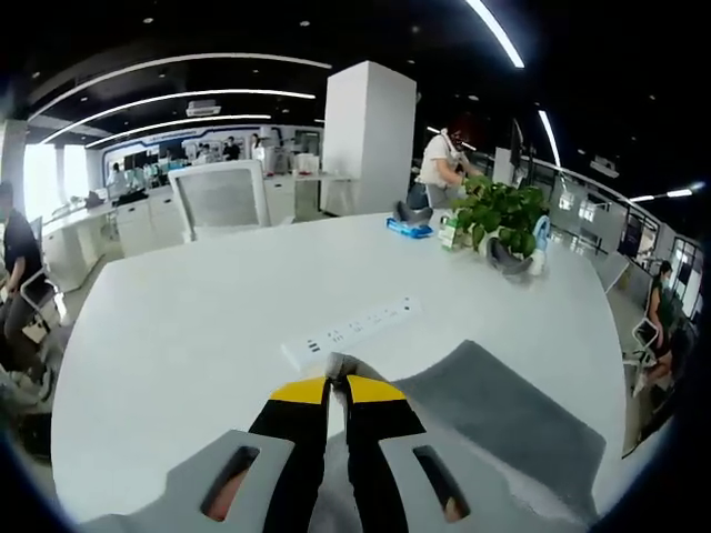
(1) what is distance of the spot at column 211, row 327 to the camera
Answer in mm. Roughly is fine. Digits only.
Solution: 345
(2) Is the spot at column 163, row 193 or the spot at column 264, row 277 the nearer one?
Solution: spot at column 264, row 277
(3) Please compare the spot at column 374, row 304 and the potted plant located at column 497, row 217 and say which is nearer to the camera.
Solution: spot at column 374, row 304
(4) What's the distance from my viewpoint to the white power strip located at column 353, row 330? Answer in mm. Roughly is fine. Digits only.
Solution: 377
